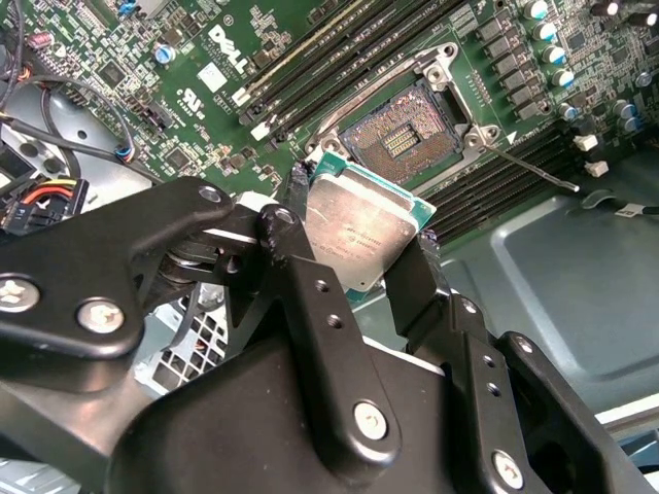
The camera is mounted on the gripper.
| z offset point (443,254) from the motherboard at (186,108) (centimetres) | 5.3 |
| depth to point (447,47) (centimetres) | 22.0 |
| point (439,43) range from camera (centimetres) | 21.9 |
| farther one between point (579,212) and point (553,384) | point (579,212) |
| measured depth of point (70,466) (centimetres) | 5.8 |
